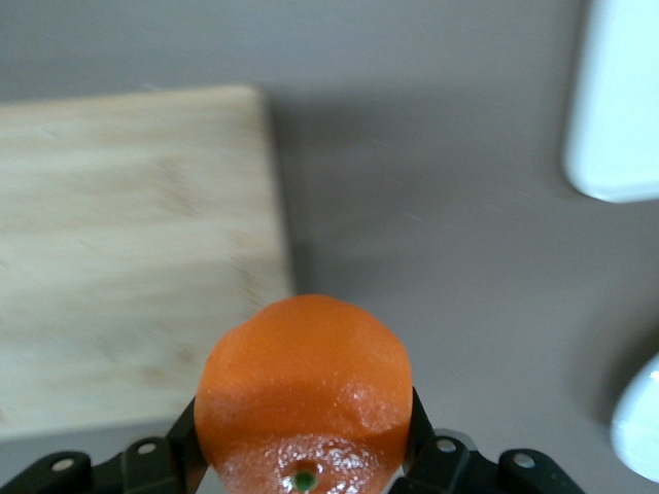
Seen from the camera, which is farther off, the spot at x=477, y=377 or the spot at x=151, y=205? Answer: the spot at x=477, y=377
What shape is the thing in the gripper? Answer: It is roughly round, with a slightly bumpy outline.
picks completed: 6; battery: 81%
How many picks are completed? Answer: 6 picks have been completed.
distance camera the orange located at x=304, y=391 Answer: around 11.2 centimetres
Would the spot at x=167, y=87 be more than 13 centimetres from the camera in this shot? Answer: yes
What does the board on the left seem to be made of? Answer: Light-coloured wood
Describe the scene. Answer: A black gripper holds an orange fruit with a small green stem spot above a grey surface. A pale wooden board lies on the left, and two white objects are partly visible at the right edge. The background is somewhat blurry.
